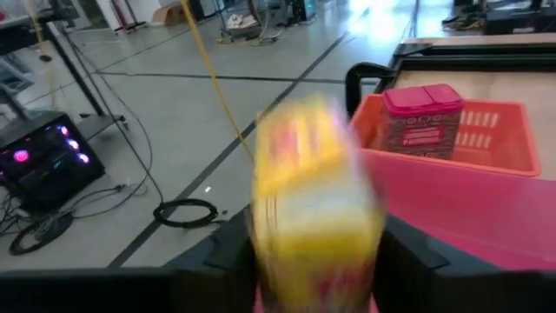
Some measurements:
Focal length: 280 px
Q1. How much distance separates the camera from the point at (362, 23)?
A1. That's 3.70 metres.

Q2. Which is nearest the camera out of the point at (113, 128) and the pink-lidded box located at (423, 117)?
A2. That would be the pink-lidded box located at (423, 117).

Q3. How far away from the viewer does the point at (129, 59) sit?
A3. I'd estimate 4.24 metres.

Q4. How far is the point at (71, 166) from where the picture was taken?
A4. Depth: 1.80 metres.

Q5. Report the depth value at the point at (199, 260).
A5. 0.06 metres, roughly.

